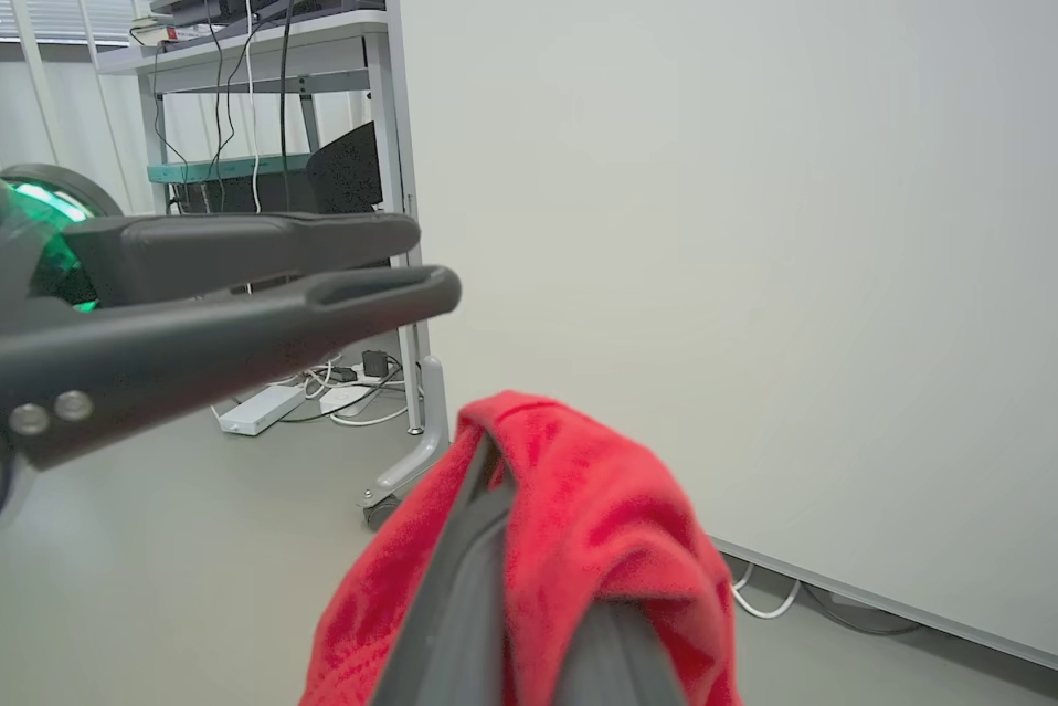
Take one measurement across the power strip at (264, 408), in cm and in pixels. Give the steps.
Physical size ≈ 19.5 cm
Endpoints: (228, 431), (300, 387)
Size in the image = √((300 - 228)² + (431 - 387)²) = 84 px
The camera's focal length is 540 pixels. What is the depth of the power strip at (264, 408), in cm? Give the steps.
Distance from the camera = focal length · physical size / size in the image = 540 · 19.5 / 84 = 125.4 cm
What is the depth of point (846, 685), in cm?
64.2
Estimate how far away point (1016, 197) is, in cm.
45.1
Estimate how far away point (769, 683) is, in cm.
64.8
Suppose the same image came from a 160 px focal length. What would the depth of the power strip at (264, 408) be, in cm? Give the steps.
Distance from the camera = focal length · physical size / size in the image = 160 · 19.5 / 84 = 37.1 cm
